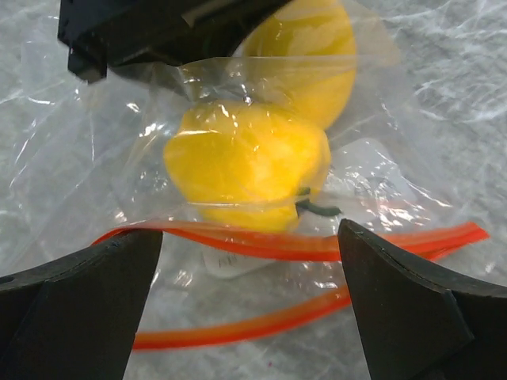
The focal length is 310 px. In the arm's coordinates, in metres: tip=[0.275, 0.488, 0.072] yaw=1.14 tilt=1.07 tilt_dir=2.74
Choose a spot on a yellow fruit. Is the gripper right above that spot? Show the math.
Yellow fruit: at (247, 156)
Where the gripper would land: (249, 227)
Error right in the image ≈ -0.002 m
Error up in the image ≈ 0.035 m
Image right, in the arm's axes = (cos(yaw), sin(yaw)) = (cos(1.14), sin(1.14)) = (0.418, 0.909)
Image up, in the arm's axes = (-sin(yaw), cos(yaw)) = (-0.909, 0.418)
Move = error right * image right + error up * image up = -0.002 * (0.418, 0.909) + 0.035 * (-0.909, 0.418) = (-0.033, 0.013) m
Target = tip + move = (0.275, 0.488) + (-0.033, 0.013) = (0.242, 0.501) m
Length of the move = sqrt((-0.033)^2 + 0.013^2) = 0.035 m
Lined up (within 0.02 m)? 0.035 >= 0.02, so no
